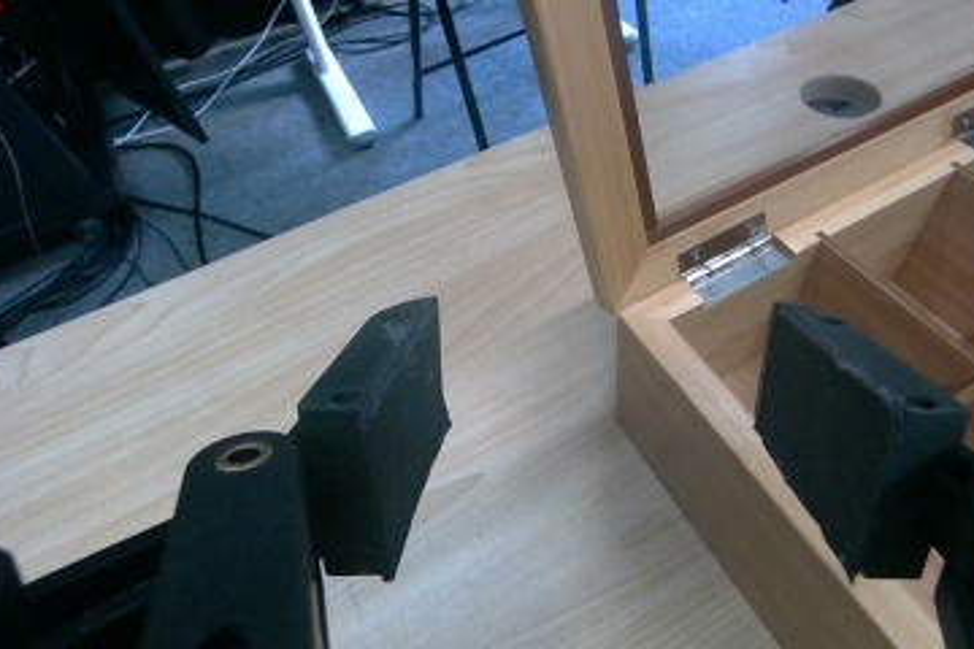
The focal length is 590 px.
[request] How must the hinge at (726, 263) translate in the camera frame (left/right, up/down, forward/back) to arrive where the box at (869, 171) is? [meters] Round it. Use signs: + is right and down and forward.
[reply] +0.06, -0.04, +0.02
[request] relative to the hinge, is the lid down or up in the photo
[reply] up
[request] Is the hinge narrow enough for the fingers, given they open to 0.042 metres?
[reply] Yes
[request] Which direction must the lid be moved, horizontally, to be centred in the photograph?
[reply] left
